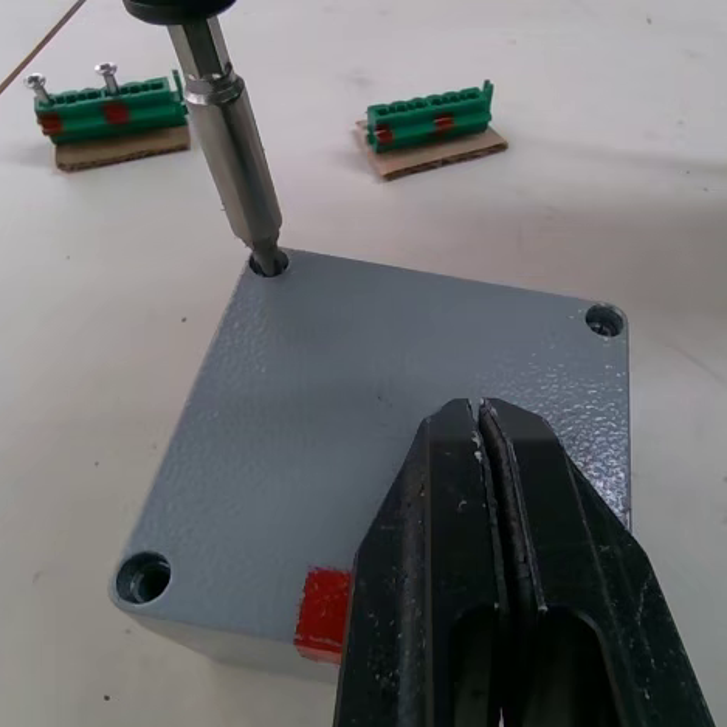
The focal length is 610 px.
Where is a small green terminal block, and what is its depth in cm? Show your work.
Position in the image: (439, 117)
Opposite edges: (426, 97), (435, 139)
Span in pixels = sqrt((435 - 426)^2 + (139 - 97)^2) = 43 px
Physical span: about 1.5 cm
Distance = focal length * physical span / span in pixels = 610 * 1.5 / 43 = 21.3 cm
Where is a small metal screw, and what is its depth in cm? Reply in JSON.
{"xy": [104, 68], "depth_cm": 19.5}
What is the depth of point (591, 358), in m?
0.116
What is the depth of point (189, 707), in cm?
12.5
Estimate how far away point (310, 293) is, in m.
0.118
